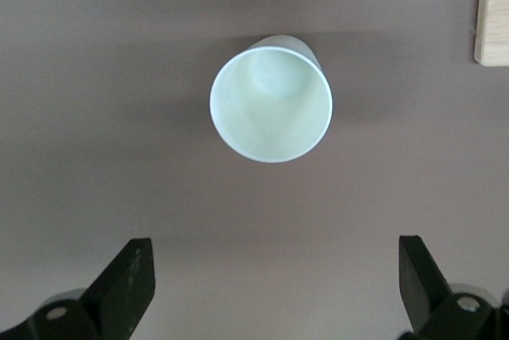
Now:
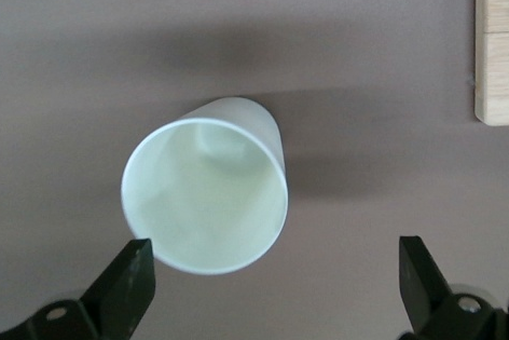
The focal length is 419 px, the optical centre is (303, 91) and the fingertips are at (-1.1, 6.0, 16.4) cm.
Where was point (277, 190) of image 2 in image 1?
[321, 106]
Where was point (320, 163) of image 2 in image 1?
[349, 92]
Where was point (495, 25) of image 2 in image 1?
out of view
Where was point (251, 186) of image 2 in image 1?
[298, 105]
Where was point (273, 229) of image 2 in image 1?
[317, 134]
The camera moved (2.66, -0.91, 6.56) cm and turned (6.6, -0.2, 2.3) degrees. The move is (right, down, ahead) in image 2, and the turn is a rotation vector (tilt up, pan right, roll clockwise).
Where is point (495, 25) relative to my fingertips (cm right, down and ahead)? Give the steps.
In image 1: out of view, so can't triangulate
Estimated depth ≈ 23.2 cm
Right of the camera = (x − centre x) × depth ÷ focal length = (495 − 303) × 23.2 ÷ 419 = 10.6 cm
Down from the camera = (y − centre y) × depth ÷ focal length = (25 − 91) × 23.2 ÷ 419 = -3.7 cm
From the fingertips = (right, down, depth) − fingertips = (10.6, -3.7, 23.2) − (-1.1, 6.0, 16.4) = (11.7, -9.7, 6.8) cm
Is that point where the fingertips would close? no
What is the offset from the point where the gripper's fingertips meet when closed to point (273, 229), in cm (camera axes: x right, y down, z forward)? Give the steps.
In image 1: (317, 134)
Lens distortion: small
Without the rotation = (317, 134) rotated by (-6.6, 0.2, -2.3) degrees = (321, 183)
Disparity in x = 321 − 273 = 48 px
Pixels from centre = 321 − 303 = 18 px
Depth = (focal length × move right − pixels from centre × move ahead) ÷ disparity = (419 × 2.66 − 18 × 6.56) ÷ 48 = (1114.54 − 118.08) ÷ 48 = 996.46 ÷ 48 = 20.8 cm
Right of the camera = (x − centre x) × depth ÷ focal length = (273 − 303) × 20.8 ÷ 419 = -1.5 cm
Down from the camera = (y − centre y) × depth ÷ focal length = (229 − 91) × 20.8 ÷ 419 = 6.9 cm
From the fingertips = (right, down, depth) − fingertips = (-1.5, 6.9, 20.8) − (-1.1, 6.0, 16.4) = (-0.4, 0.9, 4.4) cm
Is that point where the fingertips would close? no
